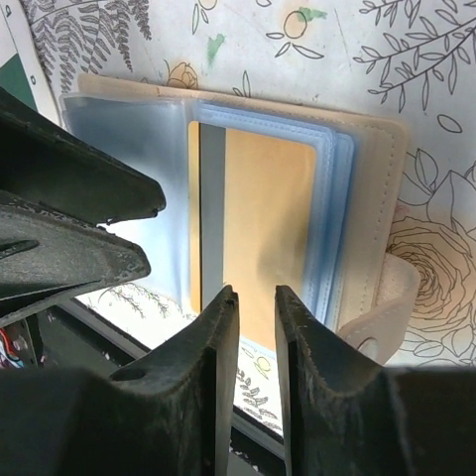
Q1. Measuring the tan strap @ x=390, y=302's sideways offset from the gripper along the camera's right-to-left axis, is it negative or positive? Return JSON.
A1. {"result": "negative"}

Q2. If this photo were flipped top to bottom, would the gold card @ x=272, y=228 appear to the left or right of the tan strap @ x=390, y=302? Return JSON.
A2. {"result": "left"}

